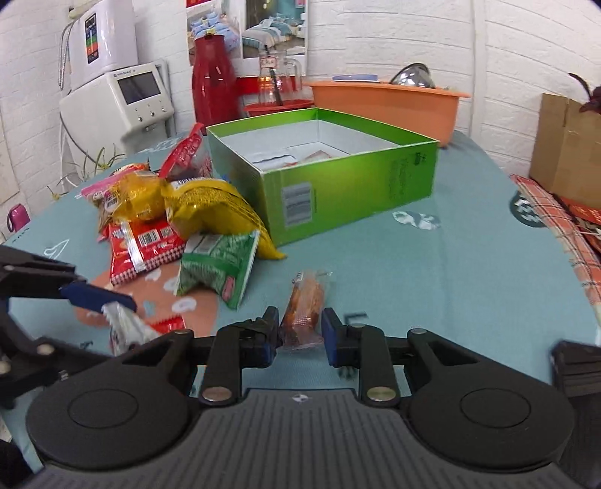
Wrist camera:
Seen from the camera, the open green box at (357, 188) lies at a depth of 9.8 in.
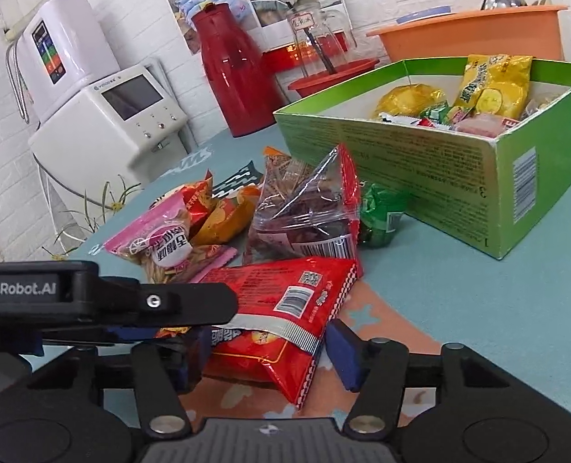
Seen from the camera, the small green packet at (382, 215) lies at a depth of 7.9 in.
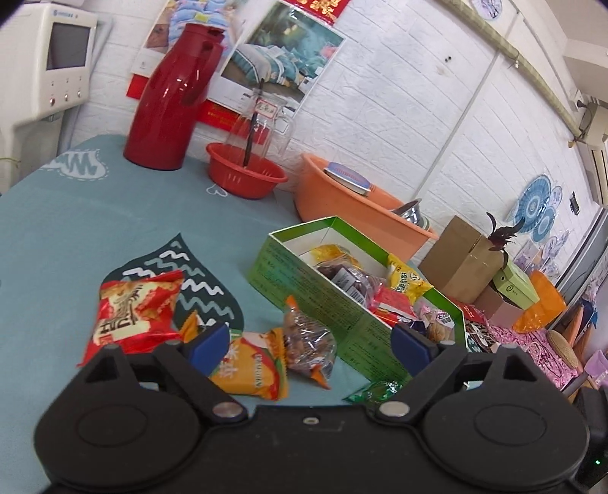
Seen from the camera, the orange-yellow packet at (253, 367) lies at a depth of 8.1 in.
